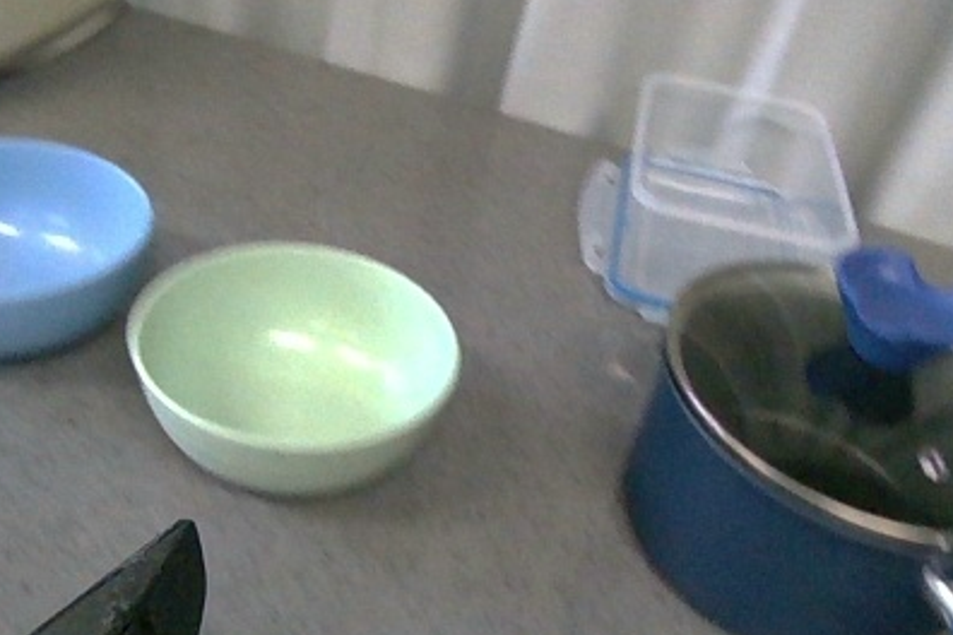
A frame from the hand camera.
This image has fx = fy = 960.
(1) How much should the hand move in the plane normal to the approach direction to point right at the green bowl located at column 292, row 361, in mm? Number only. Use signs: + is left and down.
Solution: (108, 170)
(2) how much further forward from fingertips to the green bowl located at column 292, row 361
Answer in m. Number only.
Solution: 0.312
